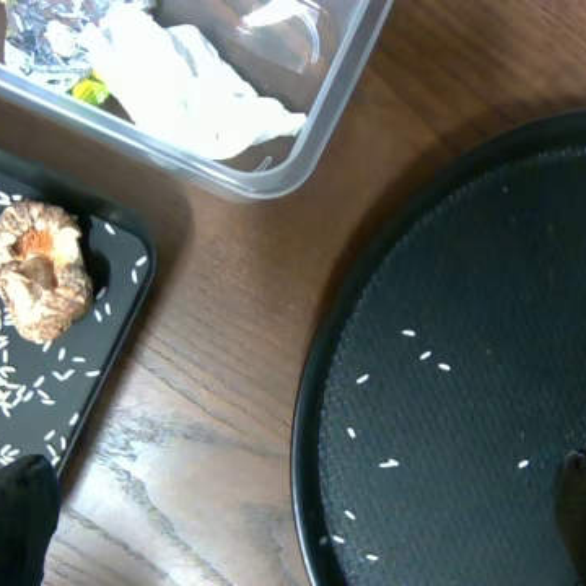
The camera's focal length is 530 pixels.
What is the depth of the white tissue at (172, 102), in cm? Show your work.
Real span ≈ 5.2 cm
Edge pixels: (148, 133), (216, 49)
Span in the image = √((216 − 148)² + (133 − 49)²) = 108 px
Depth = focal length × real span / span in the image = 530 × 5.2 / 108 = 25.5 cm
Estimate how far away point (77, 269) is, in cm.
24.7
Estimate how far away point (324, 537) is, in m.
0.274
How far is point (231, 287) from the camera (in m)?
0.272
